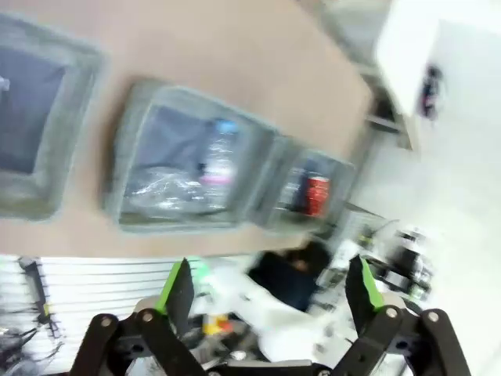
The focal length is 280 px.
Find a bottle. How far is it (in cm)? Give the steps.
Position in the image: (220, 170)
Edge pixels: (210, 208), (230, 120)
Span in the image = √((230 - 210)² + (208 - 120)²) = 90 px
True span ≈ 17.1 cm
Distance from the camera = focal length · true span / span in the image = 280 · 17.1 / 90 = 53.2 cm
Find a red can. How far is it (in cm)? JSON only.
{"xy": [317, 195], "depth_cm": 80.3}
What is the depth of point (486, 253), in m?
2.343
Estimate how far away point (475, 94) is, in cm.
224.3
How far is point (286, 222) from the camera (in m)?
0.778
